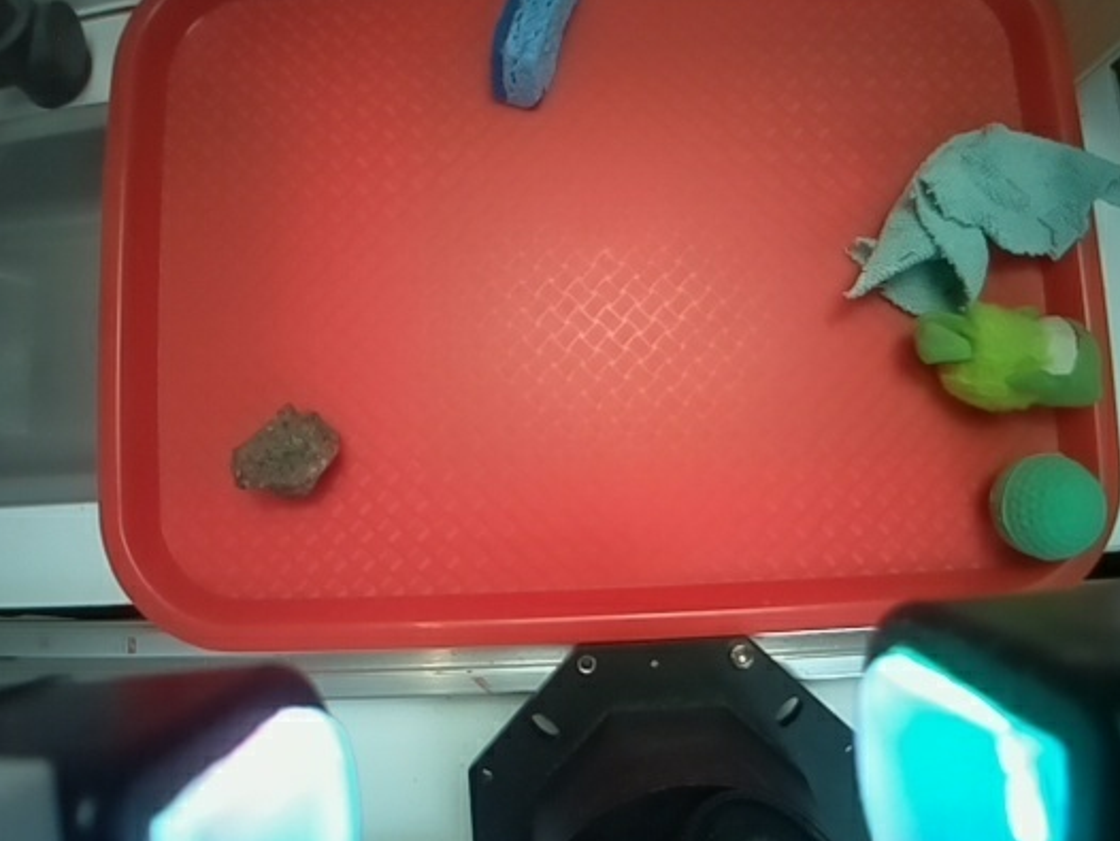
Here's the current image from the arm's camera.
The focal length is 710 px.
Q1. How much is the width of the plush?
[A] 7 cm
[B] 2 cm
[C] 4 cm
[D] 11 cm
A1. [C]

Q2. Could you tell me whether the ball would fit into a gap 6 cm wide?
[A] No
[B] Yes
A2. [B]

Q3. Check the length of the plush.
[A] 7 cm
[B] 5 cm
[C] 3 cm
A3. [A]

